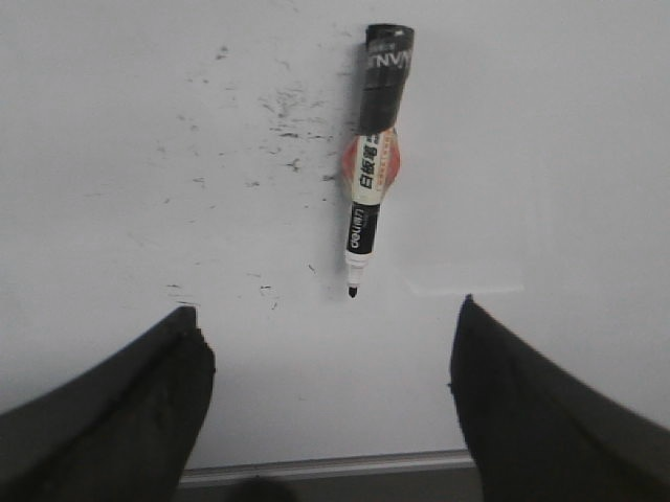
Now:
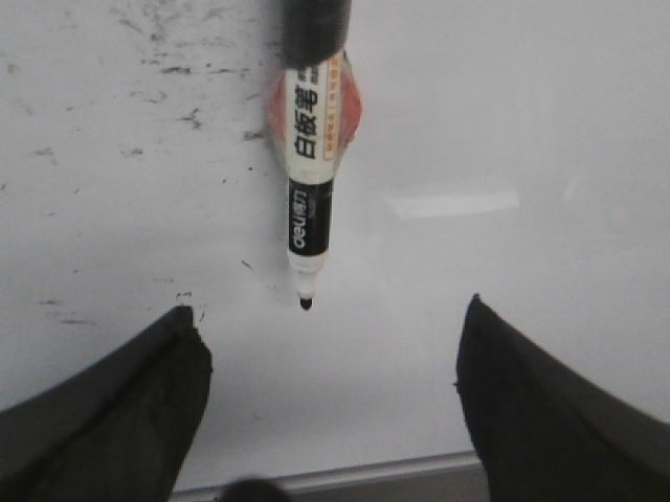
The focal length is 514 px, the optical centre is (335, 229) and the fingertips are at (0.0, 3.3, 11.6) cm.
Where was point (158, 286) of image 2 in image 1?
[249, 279]
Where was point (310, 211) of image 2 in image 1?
[364, 223]
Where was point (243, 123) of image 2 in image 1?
[324, 170]
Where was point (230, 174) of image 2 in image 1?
[311, 202]
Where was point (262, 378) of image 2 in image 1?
[310, 361]
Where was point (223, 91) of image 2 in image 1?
[315, 149]
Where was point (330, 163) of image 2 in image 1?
[379, 193]
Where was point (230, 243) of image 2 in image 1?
[303, 251]
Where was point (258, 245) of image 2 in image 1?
[321, 254]
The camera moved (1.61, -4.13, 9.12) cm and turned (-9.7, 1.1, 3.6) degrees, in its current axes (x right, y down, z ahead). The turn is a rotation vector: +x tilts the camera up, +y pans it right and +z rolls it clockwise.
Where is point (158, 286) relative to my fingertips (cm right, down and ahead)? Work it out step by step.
In image 1: (249, 279)
Lens distortion: small
With the camera's turn undone = (249, 279) rotated by (9.7, -1.1, -3.6) degrees = (240, 197)
Shift in y = 197 − 286 = -89 px
Pixels from centre = 197 − 229 = -32 px
Depth = (focal length × move down − pixels from centre × move ahead) / shift = (514 × (-4.13) − (-32) × 9.12) / (-89) = (-2122.82 − (-291.84)) / (-89) = -1830.98 / (-89) = 20.6 cm
Right of the camera = (x − centre x) × depth / focal length = (158 − 335) × 20.6 / 514 = -7.1 cm
Down from the camera = (y − centre y) × depth / focal length = (286 − 229) × 20.6 / 514 = 2.3 cm
From the fingertips = (right, down, depth) − fingertips = (-7.1, 2.3, 20.6) − (0.0, 3.3, 11.6) = (-7.1, -1.0, 9.0) cm
Between the fingers? no
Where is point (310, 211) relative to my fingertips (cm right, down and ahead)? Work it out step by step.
In image 1: (364, 223)
Lens distortion: small
With the camera's turn undone = (364, 223) rotated by (9.7, -1.1, -3.6) degrees = (351, 134)
Shift in y = 134 − 211 = -77 px
Pixels from centre = 134 − 229 = -95 px
Depth = (focal length × move down − pixels from centre × move ahead) / shift = (514 × (-4.13) − (-95) × 9.12) / (-77) = (-2122.82 − (-866.4)) / (-77) = -1256.42 / (-77) = 16.3 cm
Right of the camera = (x − centre x) × depth / focal length = (310 − 335) × 16.3 / 514 = -0.8 cm
Down from the camera = (y − centre y) × depth / focal length = (211 − 229) × 16.3 / 514 = -0.6 cm
From the fingertips = (right, down, depth) − fingertips = (-0.8, -0.6, 16.3) − (0.0, 3.3, 11.6) = (-0.8, -3.9, 4.7) cm
Between the fingers? no
